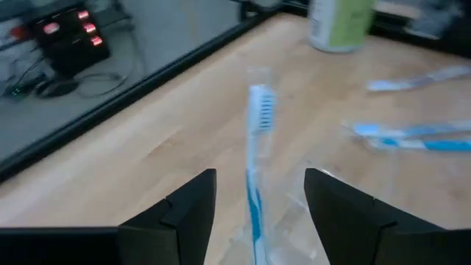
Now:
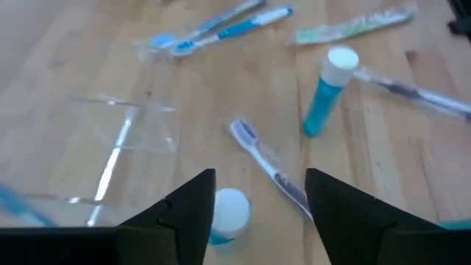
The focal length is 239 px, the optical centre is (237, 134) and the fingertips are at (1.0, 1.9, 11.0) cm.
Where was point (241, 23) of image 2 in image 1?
[453, 141]
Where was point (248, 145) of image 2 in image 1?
out of view
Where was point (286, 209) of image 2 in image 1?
out of view
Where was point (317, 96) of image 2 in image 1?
out of view
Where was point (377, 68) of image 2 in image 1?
out of view
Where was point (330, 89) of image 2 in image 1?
out of view
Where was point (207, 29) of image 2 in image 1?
[415, 135]
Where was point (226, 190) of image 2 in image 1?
out of view
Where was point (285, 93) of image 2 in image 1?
out of view
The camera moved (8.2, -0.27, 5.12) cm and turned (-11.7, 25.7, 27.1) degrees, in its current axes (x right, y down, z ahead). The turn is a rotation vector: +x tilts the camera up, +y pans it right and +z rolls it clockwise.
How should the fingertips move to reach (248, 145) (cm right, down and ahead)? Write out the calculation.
In image 1: out of view, so can't triangulate
Depth by eye ≈ 23.0 cm
Right of the camera = (x − centre x) × depth / focal length = (248 − 237) × 23.0 / 239 = 1.1 cm
Down from the camera = (y − centre y) × depth / focal length = (145 − 134) × 23.0 / 239 = 1.1 cm
From the fingertips = (right, down, depth) − fingertips = (1.1, 1.1, 23.0) − (1.0, 1.9, 11.0) = (0.1, -0.8, 12.0) cm
Between the fingers? no
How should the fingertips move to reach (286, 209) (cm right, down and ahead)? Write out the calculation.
In image 1: out of view, so can't triangulate
Depth by eye ≈ 20.9 cm
Right of the camera = (x − centre x) × depth / focal length = (286 − 237) × 20.9 / 239 = 4.3 cm
Down from the camera = (y − centre y) × depth / focal length = (209 − 134) × 20.9 / 239 = 6.6 cm
From the fingertips = (right, down, depth) − fingertips = (4.3, 6.6, 20.9) − (1.0, 1.9, 11.0) = (3.3, 4.7, 9.9) cm
Between the fingers? no
